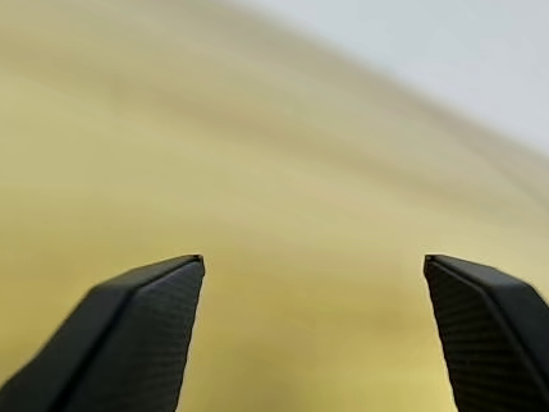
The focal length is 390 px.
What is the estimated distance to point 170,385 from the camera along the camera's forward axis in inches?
3.46

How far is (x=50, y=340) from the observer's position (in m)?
0.063

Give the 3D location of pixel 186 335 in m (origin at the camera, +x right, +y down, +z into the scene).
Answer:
(-0.022, 0.032, 0.097)

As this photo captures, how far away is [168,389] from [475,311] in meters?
0.066

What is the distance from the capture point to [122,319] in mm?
67

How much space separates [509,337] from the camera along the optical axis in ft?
0.188

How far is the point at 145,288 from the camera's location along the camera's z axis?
0.075 metres

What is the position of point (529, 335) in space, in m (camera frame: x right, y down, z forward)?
(0.040, 0.020, 0.056)

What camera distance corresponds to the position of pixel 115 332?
2.56 inches

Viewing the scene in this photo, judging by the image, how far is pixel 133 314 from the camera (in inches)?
2.76

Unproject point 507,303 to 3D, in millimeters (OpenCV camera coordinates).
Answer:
(40, 17, 63)

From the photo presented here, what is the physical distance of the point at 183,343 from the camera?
3.74 inches

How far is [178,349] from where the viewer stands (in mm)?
92
